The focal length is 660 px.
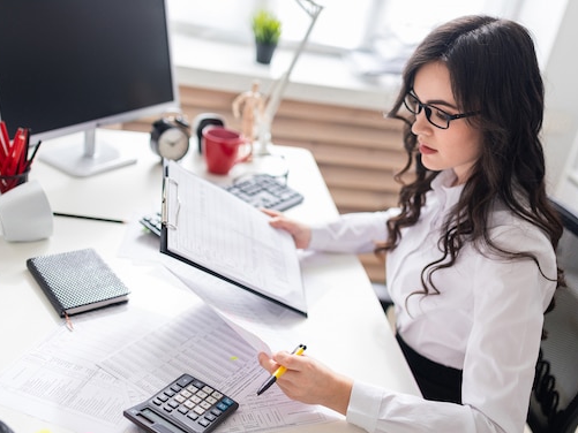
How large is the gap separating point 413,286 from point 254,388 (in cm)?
39

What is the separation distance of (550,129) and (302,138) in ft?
2.95

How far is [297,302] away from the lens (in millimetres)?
1183

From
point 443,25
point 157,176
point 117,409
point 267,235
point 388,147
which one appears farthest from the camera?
point 388,147

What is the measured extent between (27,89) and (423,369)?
0.97 meters

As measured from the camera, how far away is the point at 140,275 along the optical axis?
1.22 m

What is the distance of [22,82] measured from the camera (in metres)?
1.35

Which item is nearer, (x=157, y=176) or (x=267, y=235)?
(x=267, y=235)

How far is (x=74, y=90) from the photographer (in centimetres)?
146

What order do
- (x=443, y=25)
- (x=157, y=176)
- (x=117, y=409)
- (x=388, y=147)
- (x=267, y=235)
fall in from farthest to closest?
1. (x=388, y=147)
2. (x=157, y=176)
3. (x=267, y=235)
4. (x=443, y=25)
5. (x=117, y=409)

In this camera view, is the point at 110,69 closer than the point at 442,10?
Yes

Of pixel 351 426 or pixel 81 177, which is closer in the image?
pixel 351 426

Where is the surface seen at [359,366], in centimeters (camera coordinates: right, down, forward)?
(12, 25, 109)

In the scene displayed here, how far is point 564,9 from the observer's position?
2187mm

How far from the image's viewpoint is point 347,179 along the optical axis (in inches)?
94.6

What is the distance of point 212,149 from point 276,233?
1.22 ft

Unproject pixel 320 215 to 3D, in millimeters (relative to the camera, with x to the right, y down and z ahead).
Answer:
(74, -1, 1566)

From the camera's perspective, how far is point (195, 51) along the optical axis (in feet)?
7.39

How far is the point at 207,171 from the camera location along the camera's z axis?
1.68 metres

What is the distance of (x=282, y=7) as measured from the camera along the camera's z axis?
7.67 feet

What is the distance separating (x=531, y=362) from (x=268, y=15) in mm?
1624

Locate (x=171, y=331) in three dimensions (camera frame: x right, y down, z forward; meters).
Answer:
(-0.19, 0.19, 1.09)

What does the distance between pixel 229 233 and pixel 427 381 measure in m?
0.47
